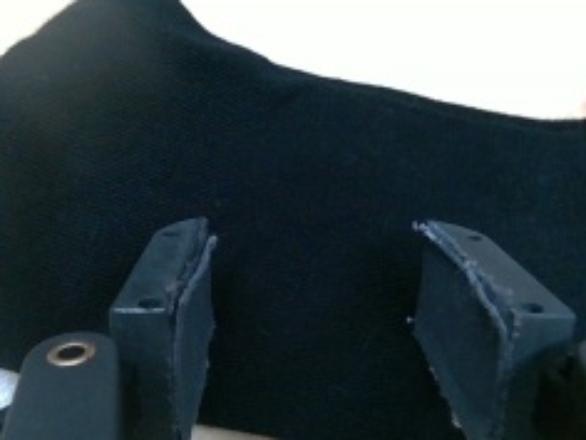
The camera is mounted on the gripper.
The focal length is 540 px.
The spot at pixel 502,386 is at a depth of 2.8 in.
Of the spot at pixel 311,26 and the spot at pixel 108,150, nearest the camera position is the spot at pixel 108,150.
The range from the camera to the spot at pixel 554,282 is 4.0 in.
The spot at pixel 115,242 lies at roughly 3.8 in from the camera.
